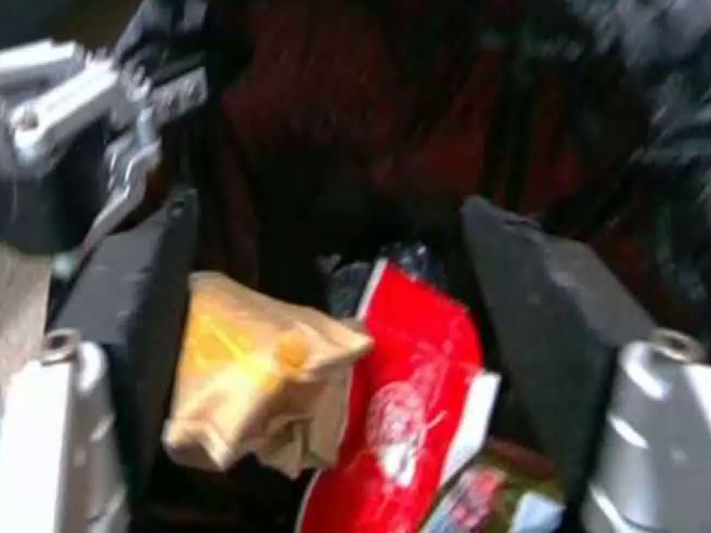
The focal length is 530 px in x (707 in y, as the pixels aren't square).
Would you say the wrapper at [486, 512] lies more than 20 centimeters from where the camera is? Answer: yes
Would you say pixel [646, 78] lies more than 40 centimeters from where the camera is? Answer: no
Would you say pixel [560, 189] lies more than 40 centimeters from where the camera is? Answer: no
Would you say pixel [481, 27] lies more than 10 centimeters from where the camera is? Answer: yes
Would you say pixel [51, 197] lies more than 20 centimeters from where the camera is? Answer: no
